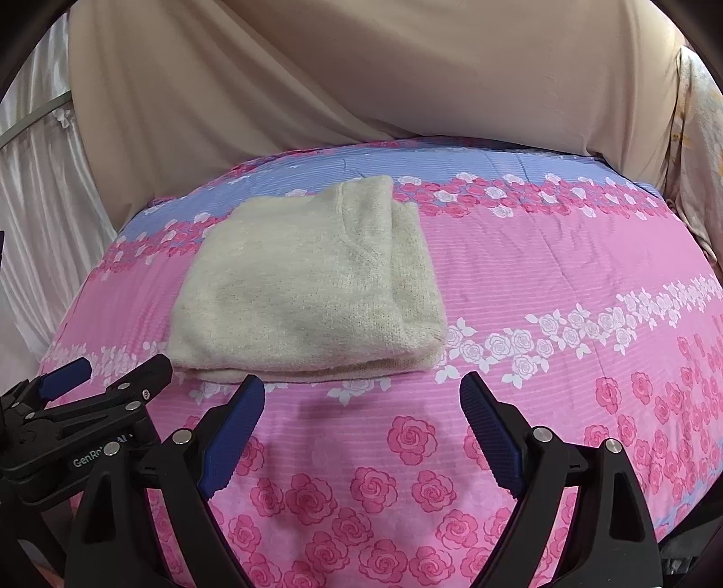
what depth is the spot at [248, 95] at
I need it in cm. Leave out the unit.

44.8

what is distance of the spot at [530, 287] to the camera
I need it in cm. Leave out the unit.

26.4

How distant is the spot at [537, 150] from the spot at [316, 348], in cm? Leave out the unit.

66.2

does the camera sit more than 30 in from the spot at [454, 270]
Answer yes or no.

no

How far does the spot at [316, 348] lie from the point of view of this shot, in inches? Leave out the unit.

7.3

